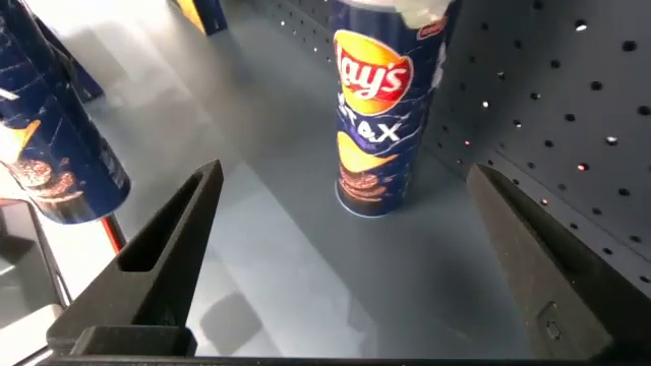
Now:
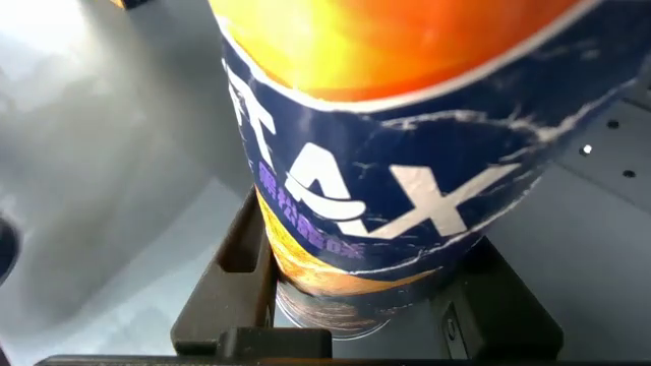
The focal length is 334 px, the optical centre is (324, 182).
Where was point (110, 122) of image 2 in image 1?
[188, 119]
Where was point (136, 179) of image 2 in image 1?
[199, 159]
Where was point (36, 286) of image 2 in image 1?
[139, 212]
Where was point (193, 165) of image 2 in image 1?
[233, 155]
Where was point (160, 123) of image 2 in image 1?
[218, 124]
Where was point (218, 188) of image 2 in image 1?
[245, 172]
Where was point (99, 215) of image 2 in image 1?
[175, 177]
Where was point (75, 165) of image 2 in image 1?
[165, 144]
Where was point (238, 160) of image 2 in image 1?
[261, 155]
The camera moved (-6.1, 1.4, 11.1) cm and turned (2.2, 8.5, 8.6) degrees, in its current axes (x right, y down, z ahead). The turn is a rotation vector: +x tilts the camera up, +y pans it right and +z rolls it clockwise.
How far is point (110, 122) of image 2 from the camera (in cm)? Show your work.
In image 1: (188, 119)
Lens distortion: small
Without the rotation = (188, 119) rotated by (-2.2, -8.5, -8.6) degrees = (119, 154)
Shift in y = 154 − 122 = 32 px
Pixels from centre = 154 − 182 = -28 px
Depth = (focal length × move down − pixels from centre × move ahead) ÷ shift = (334 × 1.4 − (-28) × 11.1) ÷ 32 = (467.6 − (-310.8)) ÷ 32 = 778.4 ÷ 32 = 24.3 cm
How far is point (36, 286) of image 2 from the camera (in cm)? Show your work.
In image 1: (139, 212)
Lens distortion: small
Without the rotation = (139, 212) rotated by (-2.2, -8.5, -8.6) degrees = (75, 263)
Shift in x = 75 − 36 = 39 px
Pixels from centre = 75 − 324 = -249 px
Depth = (focal length × move right − pixels from centre × move ahead) ÷ shift = (334 × (-6.1) − (-249) × 11.1) ÷ 39 = (-2037.4 − (-2763.9)) ÷ 39 = 726.5 ÷ 39 = 18.6 cm
